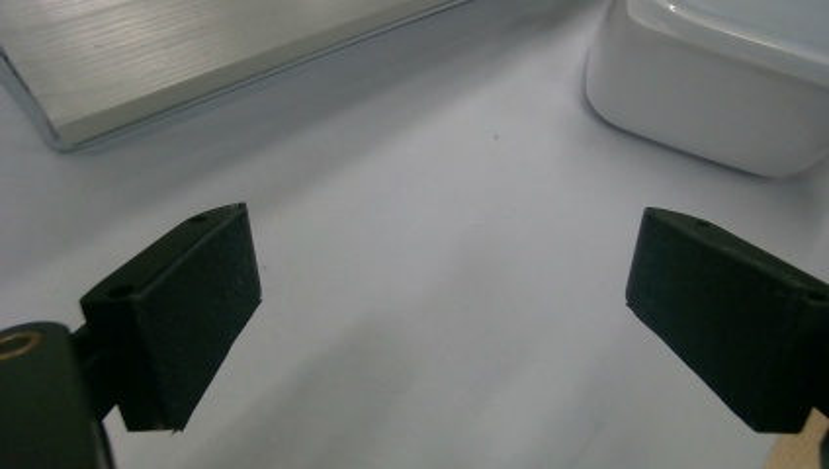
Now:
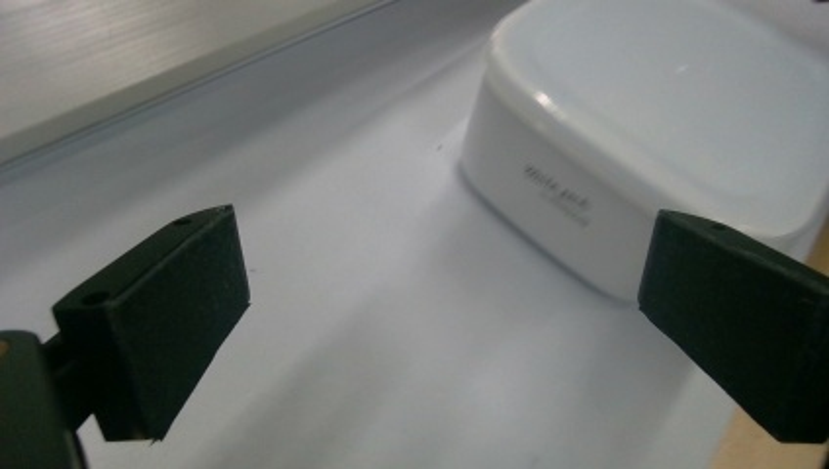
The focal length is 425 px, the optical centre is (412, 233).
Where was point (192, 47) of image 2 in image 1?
[267, 40]
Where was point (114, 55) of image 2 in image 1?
[199, 45]
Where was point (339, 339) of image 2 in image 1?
[400, 303]
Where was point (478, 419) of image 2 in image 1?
[533, 384]
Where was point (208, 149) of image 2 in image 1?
[278, 131]
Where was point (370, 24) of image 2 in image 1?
[424, 29]
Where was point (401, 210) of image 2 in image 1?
[456, 192]
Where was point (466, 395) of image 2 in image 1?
[521, 362]
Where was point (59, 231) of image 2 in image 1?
[147, 195]
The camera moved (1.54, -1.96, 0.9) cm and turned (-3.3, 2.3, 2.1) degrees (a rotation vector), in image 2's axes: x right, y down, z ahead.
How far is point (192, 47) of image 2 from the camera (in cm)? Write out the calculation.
Same point in image 1: (267, 40)
Lens distortion: small
Corrected for the turn = (267, 40) rotated by (3.3, -2.3, -2.1) degrees = (235, 12)
Disparity in x = 235 - 192 = 43 px
Pixels from centre = 235 - 412 = -177 px
Depth = (focal length * move right - pixels from centre * move ahead) / disparity = (425 * 1.54 - (-177) * 0.9) / 43 = (654.5 - (-159.3)) / 43 = 813.8 / 43 = 18.9 cm
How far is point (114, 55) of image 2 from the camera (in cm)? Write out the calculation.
Same point in image 1: (199, 45)
Lens distortion: small
Corrected for the turn = (199, 45) rotated by (3.3, -2.3, -2.1) degrees = (163, 19)
Disparity in x = 163 - 114 = 49 px
Pixels from centre = 163 - 412 = -249 px
Depth = (focal length * move right - pixels from centre * move ahead) / disparity = (425 * 1.54 - (-249) * 0.9) / 49 = (654.5 - (-224.1)) / 49 = 878.6 / 49 = 17.9 cm
